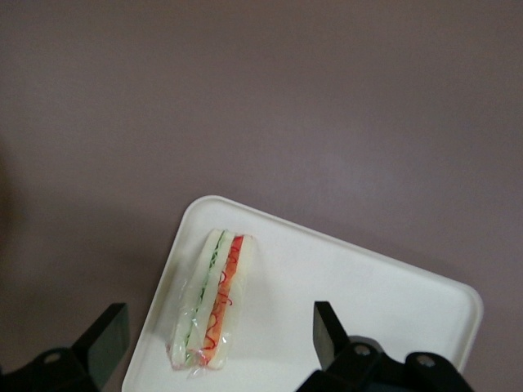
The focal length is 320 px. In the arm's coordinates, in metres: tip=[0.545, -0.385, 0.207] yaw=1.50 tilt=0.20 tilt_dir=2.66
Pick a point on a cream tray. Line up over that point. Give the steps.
Cream tray: pixel (351, 286)
Going straight down, the gripper lands at: (238, 249)
Offset right in the image ≈ 0.132 m
Offset up in the image ≈ -0.049 m
Image right, in the arm's axes = (cos(yaw), sin(yaw)) = (cos(1.50), sin(1.50)) = (0.071, 0.997)
Image up, in the arm's axes = (-sin(yaw), cos(yaw)) = (-0.997, 0.071)
Move = offset right × image right + offset up × image up = 0.132 × (0.071, 0.997) + (-0.049) × (-0.997, 0.071) = (0.058, 0.128) m
New position = tip + move = (0.545, -0.385) + (0.058, 0.128) = (0.603, -0.257) m
Length of the move = √(0.058² + 0.128²) = 0.141 m
Lined up before the move (within 0.02 m)? 0.141 ≥ 0.02, so no
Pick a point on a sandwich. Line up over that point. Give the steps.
Sandwich: pixel (212, 300)
Going straight down, the gripper lands at: (238, 249)
Offset right in the image ≈ -0.030 m
Offset up in the image ≈ -0.057 m
Image right, in the arm's axes = (cos(yaw), sin(yaw)) = (cos(1.50), sin(1.50)) = (0.071, 0.997)
Image up, in the arm's axes = (-sin(yaw), cos(yaw)) = (-0.997, 0.071)
Move = offset right × image right + offset up × image up = -0.030 × (0.071, 0.997) + (-0.057) × (-0.997, 0.071) = (0.055, -0.034) m
New position = tip + move = (0.545, -0.385) + (0.055, -0.034) = (0.600, -0.419) m
Length of the move = √(0.055² + (-0.034)²) = 0.065 m
Lined up before the move (within 0.02 m)? 0.065 ≥ 0.02, so no
